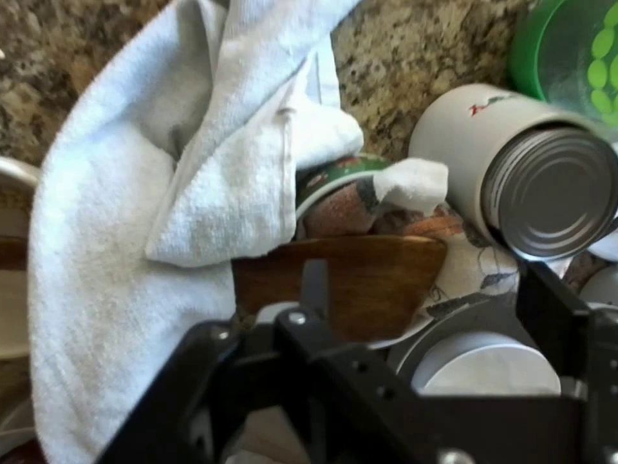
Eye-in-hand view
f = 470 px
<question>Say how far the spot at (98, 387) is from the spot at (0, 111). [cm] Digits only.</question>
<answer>19.3</answer>
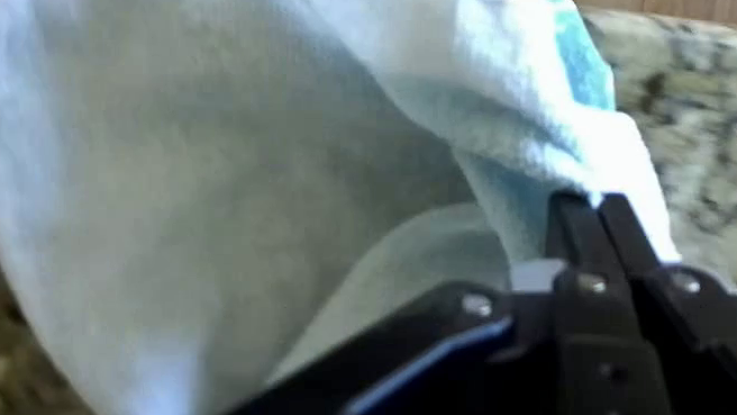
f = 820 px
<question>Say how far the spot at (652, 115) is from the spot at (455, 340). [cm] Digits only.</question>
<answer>15.7</answer>
